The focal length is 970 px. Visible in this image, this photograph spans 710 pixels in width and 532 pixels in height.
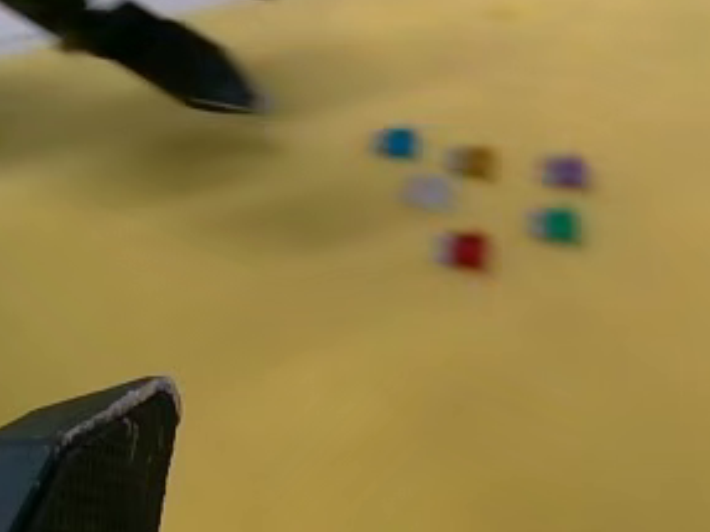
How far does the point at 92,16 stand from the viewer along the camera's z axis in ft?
1.25

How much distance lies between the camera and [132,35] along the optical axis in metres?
0.40

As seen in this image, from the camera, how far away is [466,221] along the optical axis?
354 mm

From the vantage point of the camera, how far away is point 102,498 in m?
0.08

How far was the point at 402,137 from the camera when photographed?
1.301 ft

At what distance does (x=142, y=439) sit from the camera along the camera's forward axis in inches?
3.71

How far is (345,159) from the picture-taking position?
1.260ft
